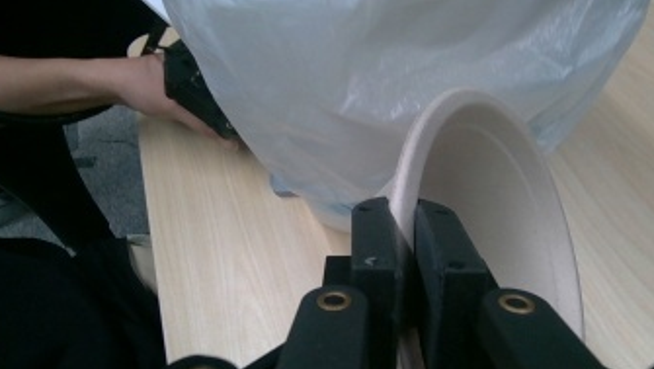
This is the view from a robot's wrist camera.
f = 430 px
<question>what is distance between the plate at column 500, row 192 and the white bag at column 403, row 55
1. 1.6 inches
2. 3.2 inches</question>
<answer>2</answer>
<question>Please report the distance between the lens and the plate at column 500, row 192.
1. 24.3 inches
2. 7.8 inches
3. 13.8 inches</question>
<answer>2</answer>
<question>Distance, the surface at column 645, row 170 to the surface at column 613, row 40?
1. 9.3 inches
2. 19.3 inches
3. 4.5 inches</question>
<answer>1</answer>
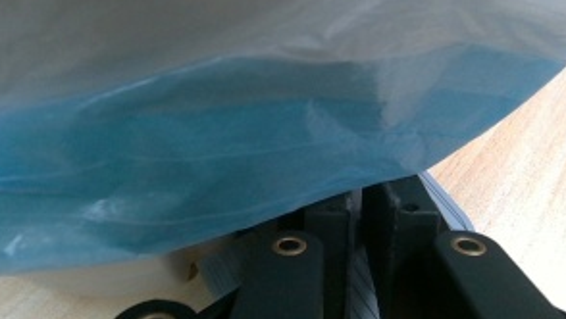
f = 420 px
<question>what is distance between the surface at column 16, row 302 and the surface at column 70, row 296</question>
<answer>0.5 inches</answer>
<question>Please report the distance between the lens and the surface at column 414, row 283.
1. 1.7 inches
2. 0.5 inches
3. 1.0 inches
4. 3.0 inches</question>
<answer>4</answer>
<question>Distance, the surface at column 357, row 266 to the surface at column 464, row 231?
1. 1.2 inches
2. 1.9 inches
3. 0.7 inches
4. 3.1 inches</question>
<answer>1</answer>
